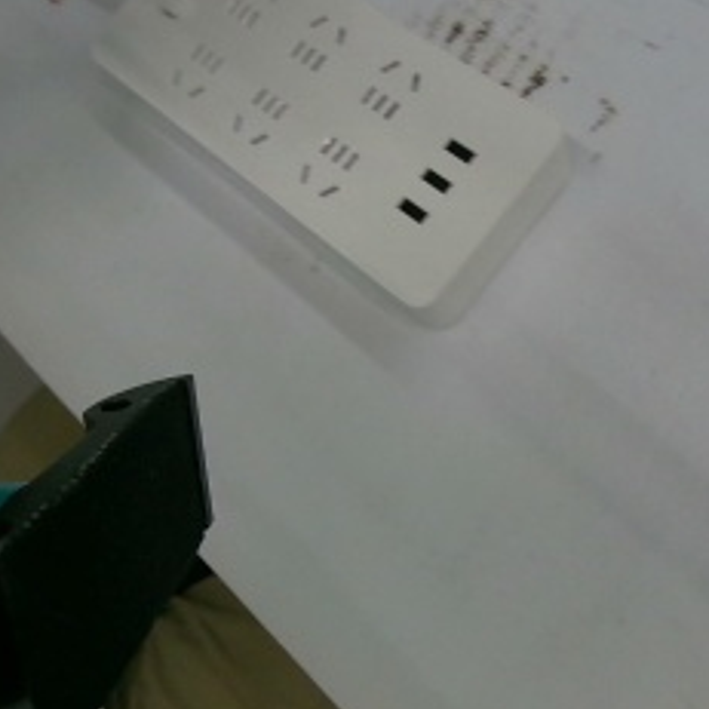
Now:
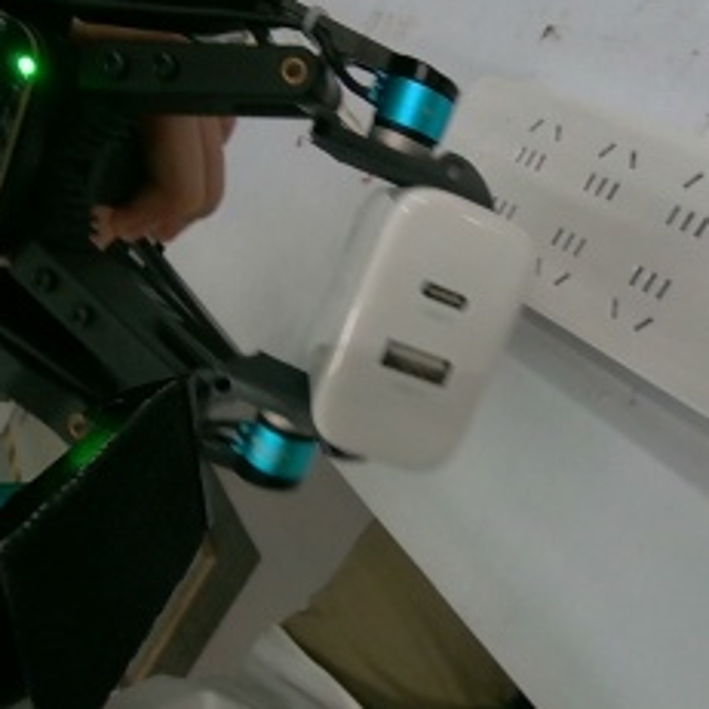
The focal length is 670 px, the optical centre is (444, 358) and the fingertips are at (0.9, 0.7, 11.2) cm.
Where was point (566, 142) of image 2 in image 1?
[280, 4]
